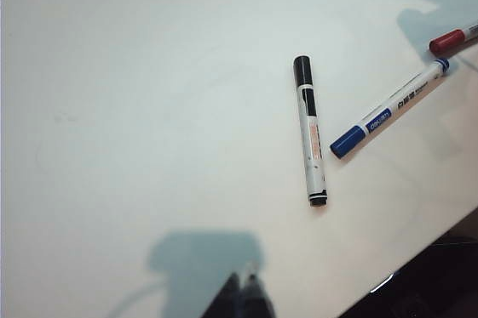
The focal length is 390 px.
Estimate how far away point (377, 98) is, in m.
0.38
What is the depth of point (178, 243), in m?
0.33
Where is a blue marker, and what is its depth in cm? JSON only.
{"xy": [404, 95], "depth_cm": 36.2}
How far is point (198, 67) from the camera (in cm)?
38.5
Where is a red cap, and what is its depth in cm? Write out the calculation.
Position in the image: (453, 39)
Edges: (430, 50), (463, 33)
Span in the image = sqrt((463 - 430)^2 + (50 - 33)^2) = 37 px
Actual span: about 3.5 cm
Depth = focal length * actual span / span in the image = 390 * 3.5 / 37 = 36.9 cm
